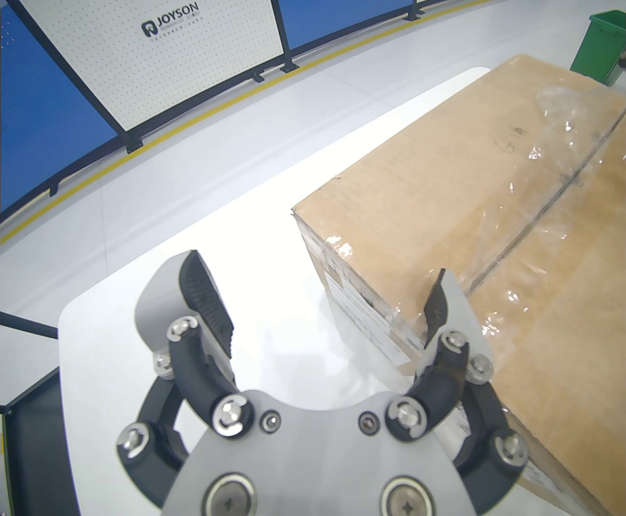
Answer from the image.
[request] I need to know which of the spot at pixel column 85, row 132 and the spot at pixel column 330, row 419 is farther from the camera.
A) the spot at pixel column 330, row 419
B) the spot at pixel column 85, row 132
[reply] B
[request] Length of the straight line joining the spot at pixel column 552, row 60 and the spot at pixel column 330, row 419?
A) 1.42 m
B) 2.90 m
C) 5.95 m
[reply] B
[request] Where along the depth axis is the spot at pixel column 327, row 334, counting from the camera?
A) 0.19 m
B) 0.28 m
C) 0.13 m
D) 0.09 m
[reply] B
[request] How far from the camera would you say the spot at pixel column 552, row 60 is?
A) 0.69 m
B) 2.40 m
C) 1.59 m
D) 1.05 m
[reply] C
